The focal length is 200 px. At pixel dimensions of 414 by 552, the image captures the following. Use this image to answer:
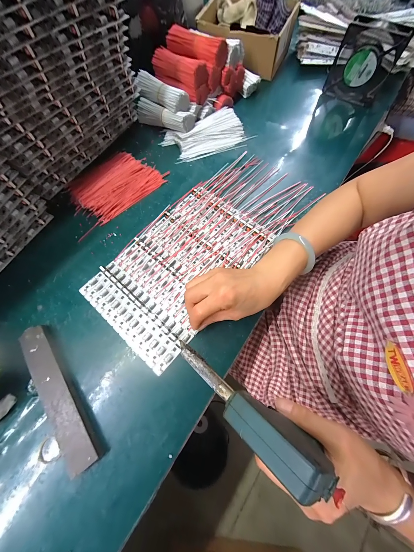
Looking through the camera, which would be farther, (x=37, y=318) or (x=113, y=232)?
(x=113, y=232)

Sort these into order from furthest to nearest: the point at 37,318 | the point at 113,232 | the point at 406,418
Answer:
the point at 113,232 → the point at 37,318 → the point at 406,418

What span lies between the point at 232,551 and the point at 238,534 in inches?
4.07

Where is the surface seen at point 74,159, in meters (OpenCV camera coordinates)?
(-0.271, -0.238, 0.414)

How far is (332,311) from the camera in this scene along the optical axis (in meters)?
0.316

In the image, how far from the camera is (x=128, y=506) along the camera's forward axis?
0.237 metres

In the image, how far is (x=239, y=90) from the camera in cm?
49.9

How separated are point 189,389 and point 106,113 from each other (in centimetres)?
52.1

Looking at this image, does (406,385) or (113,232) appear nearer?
(406,385)

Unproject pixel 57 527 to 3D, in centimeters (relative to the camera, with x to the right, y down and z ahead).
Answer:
(-17.2, 28.7, 23.2)

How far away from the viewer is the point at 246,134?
18.35 inches

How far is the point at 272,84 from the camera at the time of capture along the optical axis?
0.523 metres

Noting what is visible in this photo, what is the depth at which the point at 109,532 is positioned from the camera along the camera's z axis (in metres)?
0.229

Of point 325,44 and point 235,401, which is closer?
point 235,401

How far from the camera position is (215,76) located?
1.428ft

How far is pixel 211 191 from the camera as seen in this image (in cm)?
39.5

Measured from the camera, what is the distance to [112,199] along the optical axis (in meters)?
0.393

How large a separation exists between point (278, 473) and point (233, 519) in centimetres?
105.5

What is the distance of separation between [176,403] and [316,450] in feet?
0.555

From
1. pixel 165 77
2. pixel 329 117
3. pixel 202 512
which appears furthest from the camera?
pixel 202 512

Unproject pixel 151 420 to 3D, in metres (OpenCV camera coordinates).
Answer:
(-0.073, 0.189, 0.265)

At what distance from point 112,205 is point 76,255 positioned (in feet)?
0.378

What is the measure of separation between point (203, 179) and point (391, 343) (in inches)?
15.79
